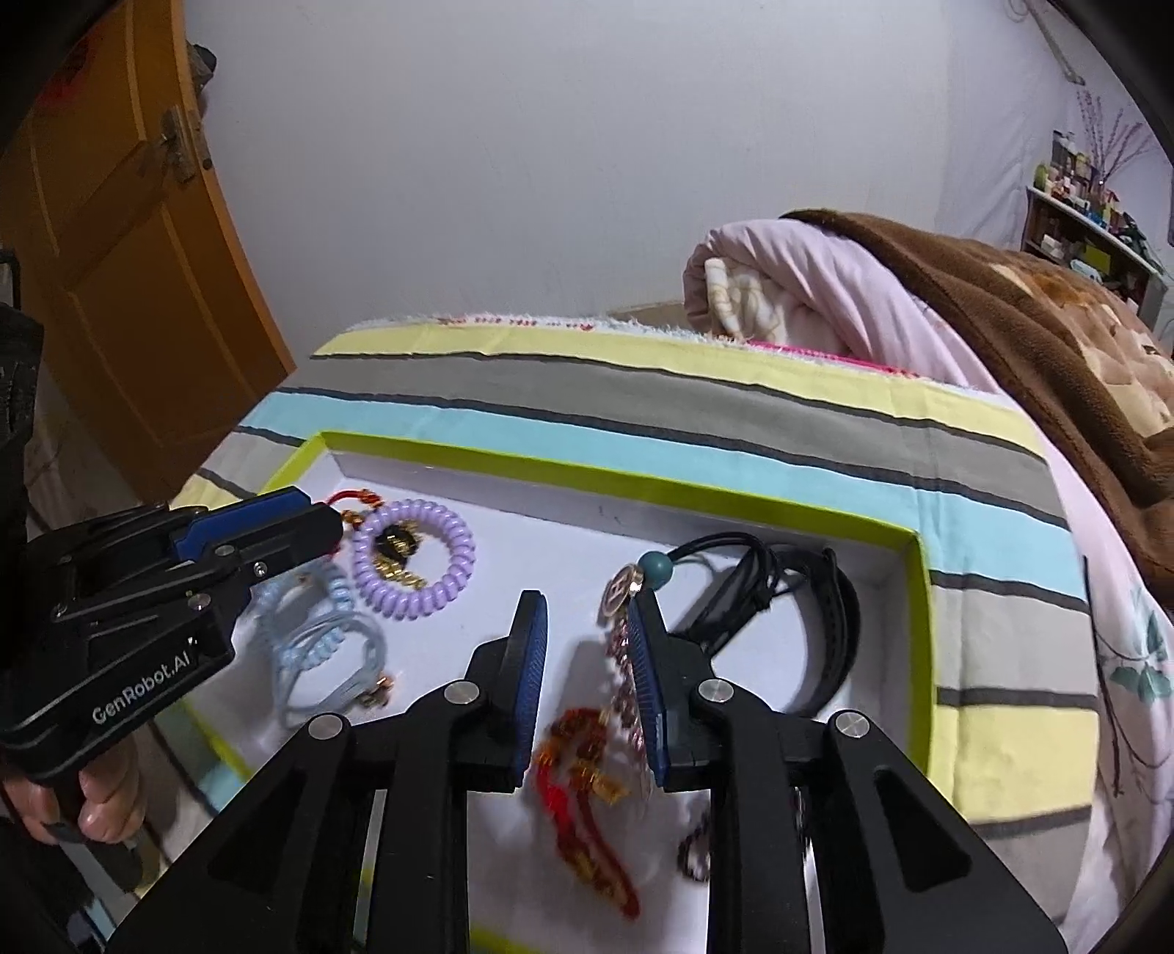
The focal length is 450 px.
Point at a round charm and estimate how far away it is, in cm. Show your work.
Position in the image: (629, 574)
Edges: (602, 608), (640, 569)
Size in pixels = √((640 − 602)² + (608 − 569)²) = 54 px
True size ≈ 2.0 cm
Distance from the camera = focal length × true size ÷ size in pixels = 450 × 2.0 ÷ 54 = 16.7 cm
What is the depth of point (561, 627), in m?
0.156
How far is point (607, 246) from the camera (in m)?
1.067
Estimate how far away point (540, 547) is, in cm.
18.0
